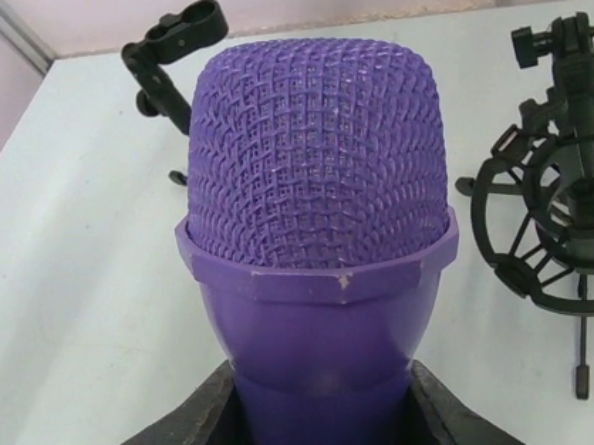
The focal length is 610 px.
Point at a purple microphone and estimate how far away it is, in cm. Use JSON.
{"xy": [317, 242], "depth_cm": 9.0}
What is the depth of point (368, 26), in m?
0.636
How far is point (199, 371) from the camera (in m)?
0.516
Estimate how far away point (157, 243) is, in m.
0.608
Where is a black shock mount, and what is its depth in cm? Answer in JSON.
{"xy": [587, 213], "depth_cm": 25.8}
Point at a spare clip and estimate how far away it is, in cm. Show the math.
Location: (175, 43)
Edges: (145, 116), (189, 6)
Size in the image = √((189 − 145)² + (116 − 6)²) = 118 px
True size ≈ 8.7 cm
Distance = focal length × true size ÷ size in the image = 610 × 8.7 ÷ 118 = 45.0 cm
